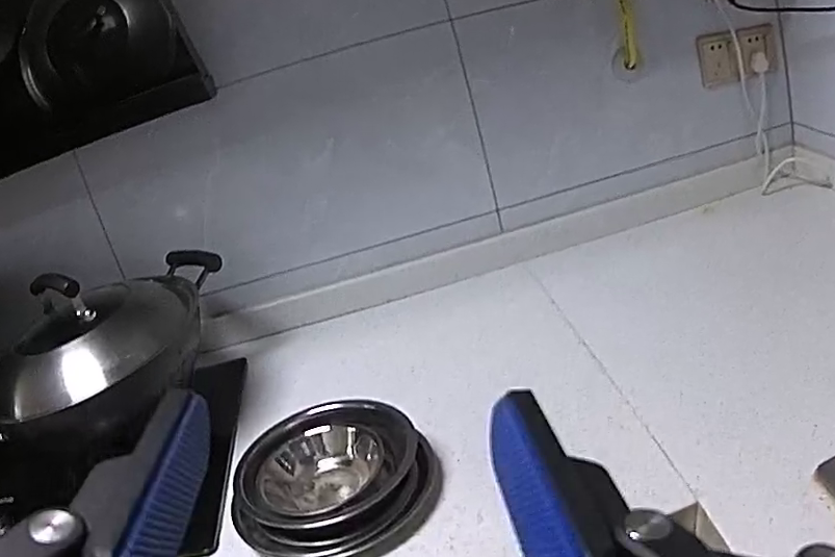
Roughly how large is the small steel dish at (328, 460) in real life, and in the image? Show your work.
Real size ≈ 28.3 cm
Edge pixels: (241, 507), (410, 423)
Apparent size = √((410 - 241)² + (507 - 423)²) = 189 px
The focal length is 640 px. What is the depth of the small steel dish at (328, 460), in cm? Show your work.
Depth = focal length × real size / apparent size = 640 × 28.3 / 189 = 95.8 cm
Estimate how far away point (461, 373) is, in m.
1.167
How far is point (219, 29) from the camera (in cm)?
132.5
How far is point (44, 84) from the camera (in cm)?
118.0
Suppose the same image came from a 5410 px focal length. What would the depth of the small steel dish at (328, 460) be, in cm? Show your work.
Depth = focal length × real size / apparent size = 5410 × 28.3 / 189 = 810.1 cm
